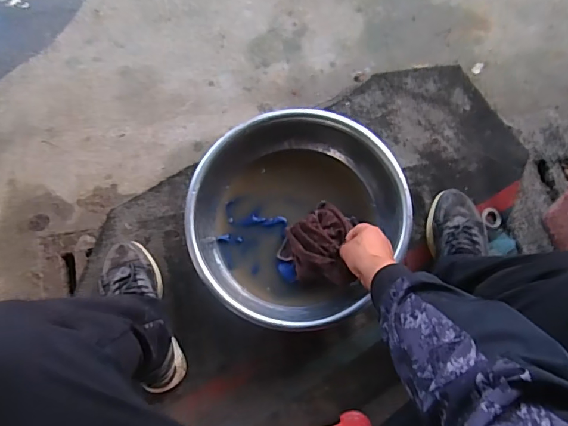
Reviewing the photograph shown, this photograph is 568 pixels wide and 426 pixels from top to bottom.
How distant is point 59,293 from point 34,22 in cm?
64.3

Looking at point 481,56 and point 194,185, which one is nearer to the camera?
point 194,185

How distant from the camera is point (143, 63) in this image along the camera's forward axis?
104.8cm

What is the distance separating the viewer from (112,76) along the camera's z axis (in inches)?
40.84

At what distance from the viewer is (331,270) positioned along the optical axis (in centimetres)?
83.4

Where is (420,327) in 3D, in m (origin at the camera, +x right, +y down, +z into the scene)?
(0.141, 0.119, 0.448)

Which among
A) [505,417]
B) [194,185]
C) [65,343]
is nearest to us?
[505,417]

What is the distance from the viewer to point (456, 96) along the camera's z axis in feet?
3.29

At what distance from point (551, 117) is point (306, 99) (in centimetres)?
56.9

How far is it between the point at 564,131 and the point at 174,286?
937mm

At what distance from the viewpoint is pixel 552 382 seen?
0.970 ft

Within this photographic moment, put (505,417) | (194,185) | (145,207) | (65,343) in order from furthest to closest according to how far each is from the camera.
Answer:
(145,207), (194,185), (65,343), (505,417)

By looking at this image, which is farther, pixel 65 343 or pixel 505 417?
pixel 65 343

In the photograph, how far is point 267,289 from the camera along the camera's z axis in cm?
87.9

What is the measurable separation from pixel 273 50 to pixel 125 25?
0.35 metres

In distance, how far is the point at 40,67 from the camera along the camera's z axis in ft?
3.44

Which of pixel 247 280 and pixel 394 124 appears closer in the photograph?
pixel 247 280

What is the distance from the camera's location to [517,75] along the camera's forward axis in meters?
1.02

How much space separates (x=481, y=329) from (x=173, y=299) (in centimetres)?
66.7

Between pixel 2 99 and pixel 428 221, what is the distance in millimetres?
971

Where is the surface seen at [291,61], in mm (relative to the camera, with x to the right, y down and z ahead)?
(20, -350, 1044)

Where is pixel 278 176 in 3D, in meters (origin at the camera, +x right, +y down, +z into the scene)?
(-0.011, -0.076, 0.955)

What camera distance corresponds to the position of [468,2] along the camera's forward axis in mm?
1085
